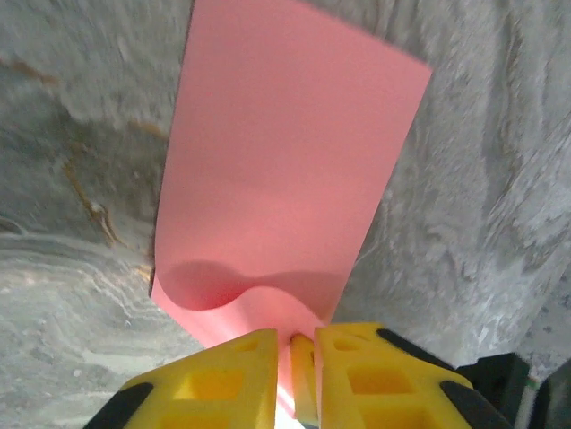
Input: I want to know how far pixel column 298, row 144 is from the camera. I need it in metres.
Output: 0.124
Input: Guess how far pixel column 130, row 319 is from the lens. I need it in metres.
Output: 0.113
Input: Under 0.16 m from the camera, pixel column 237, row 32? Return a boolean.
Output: true
